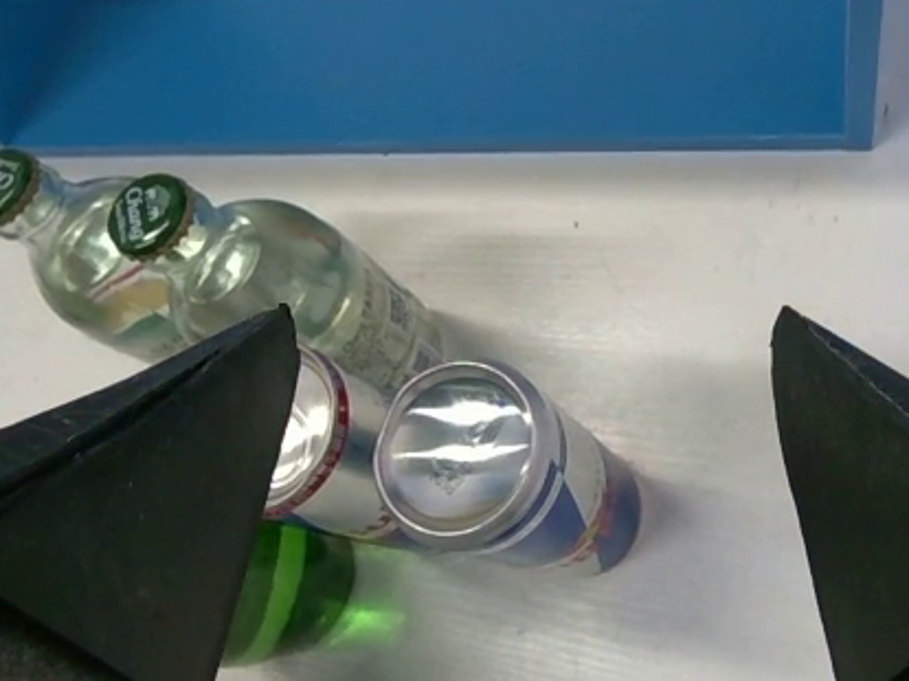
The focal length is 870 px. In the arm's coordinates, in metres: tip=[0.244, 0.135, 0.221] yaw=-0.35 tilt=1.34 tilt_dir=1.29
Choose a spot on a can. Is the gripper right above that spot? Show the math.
Can: at (486, 473)
Spot straight below the gripper: (716, 512)
Error right in the image ≈ -0.040 m
Error up in the image ≈ -0.007 m (measured parallel to the ground, though from here the point appears above the landing spot)
Image right, in the arm's axes = (cos(yaw), sin(yaw)) = (cos(-0.35), sin(-0.35)) = (0.939, -0.343)
Image up, in the arm's axes = (-sin(yaw), cos(yaw)) = (0.343, 0.939)
Move = error right · image right + error up · image up = -0.040 · (0.939, -0.343) + (-0.007) · (0.343, 0.939) = (-0.040, 0.007) m
Goal = tip + move = (0.244, 0.135) + (-0.040, 0.007) = (0.204, 0.142) m
Length of the move = √((-0.040)² + 0.007²) = 0.041 m
Lined up (within 0.02 m)? 0.041 ≥ 0.02, so no
